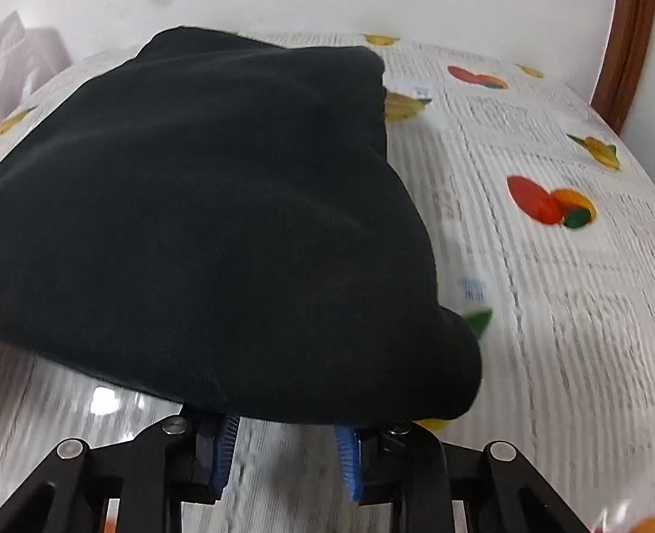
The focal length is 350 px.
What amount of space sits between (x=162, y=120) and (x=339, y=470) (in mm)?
177

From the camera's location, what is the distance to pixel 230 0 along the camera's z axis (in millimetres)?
419

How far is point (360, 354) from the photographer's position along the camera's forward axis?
3.40 inches

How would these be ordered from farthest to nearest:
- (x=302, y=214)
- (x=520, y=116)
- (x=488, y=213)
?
(x=520, y=116) > (x=488, y=213) > (x=302, y=214)

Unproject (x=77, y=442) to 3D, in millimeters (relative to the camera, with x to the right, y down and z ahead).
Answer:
(-56, 41, 59)

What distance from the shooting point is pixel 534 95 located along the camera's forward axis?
1.178 feet

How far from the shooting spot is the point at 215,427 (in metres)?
0.081

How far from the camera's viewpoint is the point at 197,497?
0.210ft

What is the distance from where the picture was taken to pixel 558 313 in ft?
0.544

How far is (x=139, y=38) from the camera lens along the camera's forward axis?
0.459 m

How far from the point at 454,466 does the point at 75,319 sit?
0.382 ft

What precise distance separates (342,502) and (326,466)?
0.052 ft

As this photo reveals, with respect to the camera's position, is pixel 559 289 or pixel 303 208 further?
pixel 559 289

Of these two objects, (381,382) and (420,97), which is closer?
(381,382)

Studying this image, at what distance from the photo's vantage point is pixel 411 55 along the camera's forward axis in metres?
0.400

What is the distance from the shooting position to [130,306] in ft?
0.305

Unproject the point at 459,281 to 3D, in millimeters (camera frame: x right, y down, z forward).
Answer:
(70, 8, 178)

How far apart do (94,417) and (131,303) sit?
0.077m

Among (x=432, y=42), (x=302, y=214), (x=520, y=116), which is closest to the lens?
(x=302, y=214)

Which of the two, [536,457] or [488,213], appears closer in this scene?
[536,457]

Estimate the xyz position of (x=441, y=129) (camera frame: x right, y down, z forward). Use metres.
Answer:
(0.100, -0.116, 0.275)

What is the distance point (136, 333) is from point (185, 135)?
0.095m

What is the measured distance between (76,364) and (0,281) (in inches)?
2.22
